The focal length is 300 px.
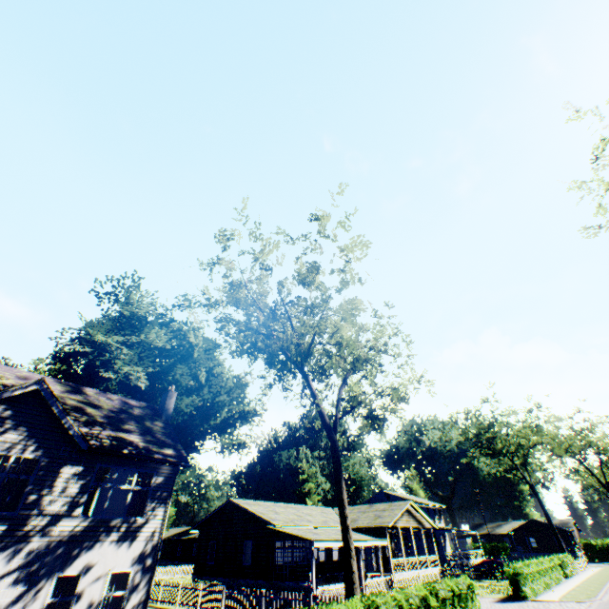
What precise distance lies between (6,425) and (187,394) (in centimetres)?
3729

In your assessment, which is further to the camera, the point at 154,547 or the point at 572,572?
the point at 572,572

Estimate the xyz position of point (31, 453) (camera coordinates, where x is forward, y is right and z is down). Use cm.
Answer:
(1266, -1134, 619)

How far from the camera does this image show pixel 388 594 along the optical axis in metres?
10.8

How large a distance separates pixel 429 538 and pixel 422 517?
773 inches

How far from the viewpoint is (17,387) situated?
41.8 ft

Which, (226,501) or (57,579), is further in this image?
(226,501)

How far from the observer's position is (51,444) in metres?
13.2

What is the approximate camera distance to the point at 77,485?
43.7ft

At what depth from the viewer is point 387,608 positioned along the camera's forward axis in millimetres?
10164

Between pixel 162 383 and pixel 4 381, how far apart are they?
3199 cm

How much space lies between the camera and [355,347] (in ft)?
59.0

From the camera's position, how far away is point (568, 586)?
25438 millimetres

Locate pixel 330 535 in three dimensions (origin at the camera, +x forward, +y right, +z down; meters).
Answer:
(24.70, 2.12, 18.72)

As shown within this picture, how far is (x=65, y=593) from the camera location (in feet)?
39.0

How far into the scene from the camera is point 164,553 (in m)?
63.3

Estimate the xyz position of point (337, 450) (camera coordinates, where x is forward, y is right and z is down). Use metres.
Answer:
(18.36, 1.98, 8.81)

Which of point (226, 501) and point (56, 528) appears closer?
point (56, 528)

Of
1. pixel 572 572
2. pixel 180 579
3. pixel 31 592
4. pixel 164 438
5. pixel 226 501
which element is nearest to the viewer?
pixel 31 592

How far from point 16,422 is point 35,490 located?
2.85 metres

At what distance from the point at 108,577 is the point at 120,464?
4.24 m

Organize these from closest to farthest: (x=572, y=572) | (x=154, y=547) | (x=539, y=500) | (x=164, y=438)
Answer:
(x=154, y=547), (x=164, y=438), (x=572, y=572), (x=539, y=500)

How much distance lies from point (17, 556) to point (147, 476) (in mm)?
5173
